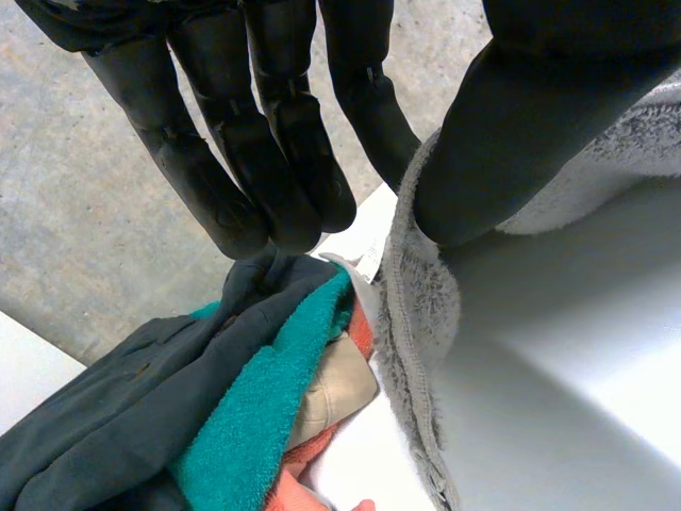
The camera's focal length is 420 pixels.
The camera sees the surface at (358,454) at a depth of 26.9 cm.
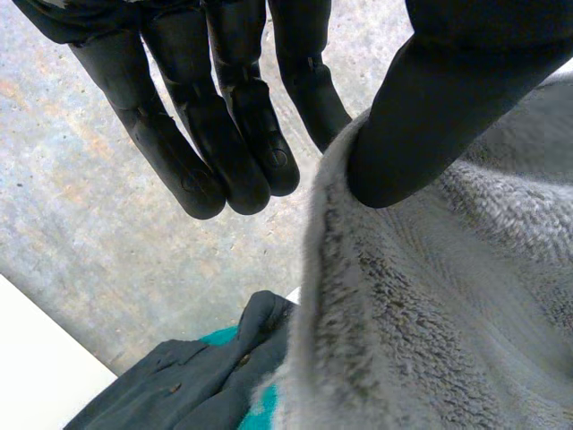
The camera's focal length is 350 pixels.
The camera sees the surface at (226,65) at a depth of 13.0 cm.
